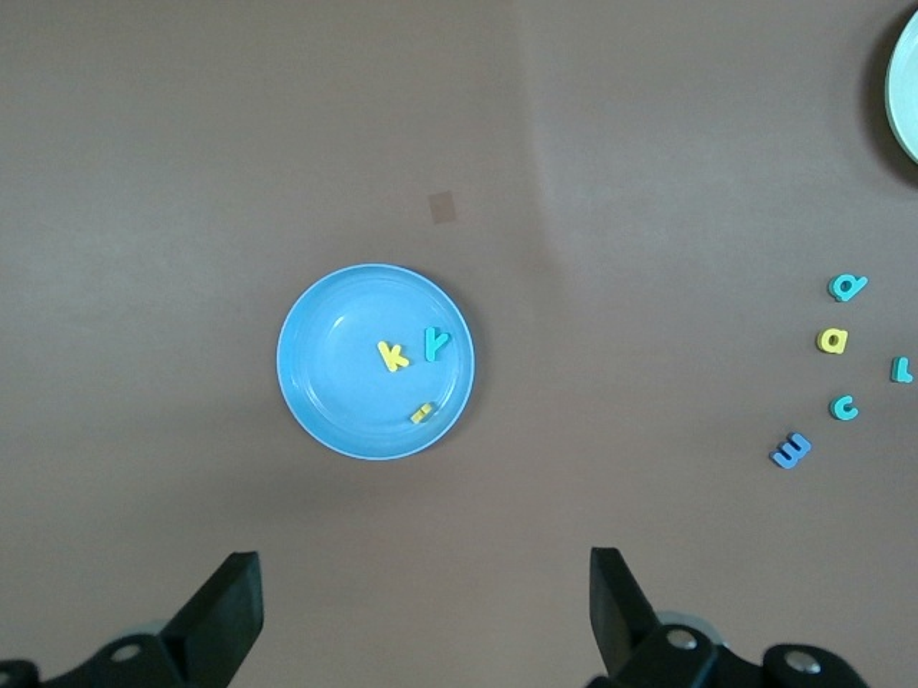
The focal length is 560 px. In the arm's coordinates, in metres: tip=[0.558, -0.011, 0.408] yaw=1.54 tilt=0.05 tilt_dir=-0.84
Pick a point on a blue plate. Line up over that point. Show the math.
Blue plate: at (355, 404)
Spot straight below the gripper: (466, 365)
Error right in the picture ≈ -0.117 m
Error up in the picture ≈ -0.041 m
Picture right, in the arm's axes = (cos(yaw), sin(yaw)) = (cos(1.54), sin(1.54)) = (0.031, 1.000)
Picture up, in the arm's axes = (-sin(yaw), cos(yaw)) = (-1.000, 0.031)
Move = error right × picture right + error up × picture up = -0.117 × (0.031, 1.000) + (-0.041) × (-1.000, 0.031) = (0.037, -0.118) m
Goal = tip + move = (0.558, -0.011) + (0.037, -0.118) = (0.595, -0.129) m
Length of the move = √(0.037² + (-0.118)²) = 0.124 m
Lined up to begin with (within 0.02 m)? 0.124 ≥ 0.02, so no
